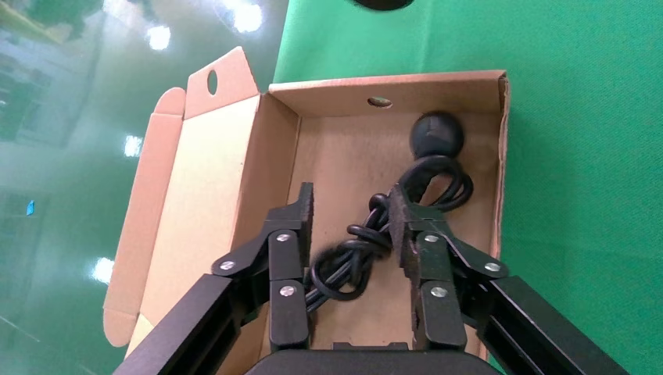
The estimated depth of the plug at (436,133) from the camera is 23.9 centimeters.
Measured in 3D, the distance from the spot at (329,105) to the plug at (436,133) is 9.4 centimeters.
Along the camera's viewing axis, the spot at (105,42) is 53.5 centimeters out.
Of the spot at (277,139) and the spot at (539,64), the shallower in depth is the spot at (539,64).
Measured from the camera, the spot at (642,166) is 20.3 centimeters away.
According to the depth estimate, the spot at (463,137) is 24.1 centimeters from the camera.
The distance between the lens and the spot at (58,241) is 49.3 centimeters.
